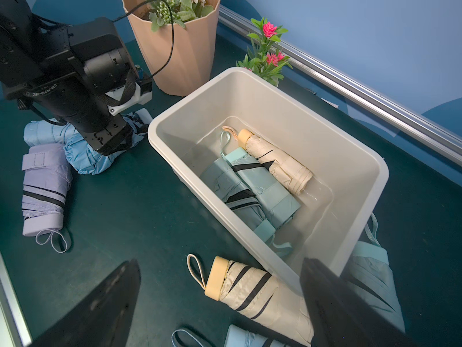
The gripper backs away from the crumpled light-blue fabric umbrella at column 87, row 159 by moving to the right.
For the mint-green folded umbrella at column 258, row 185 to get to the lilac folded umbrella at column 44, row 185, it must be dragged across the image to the left.
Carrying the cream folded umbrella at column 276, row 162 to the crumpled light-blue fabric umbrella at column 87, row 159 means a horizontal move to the left in the frame.
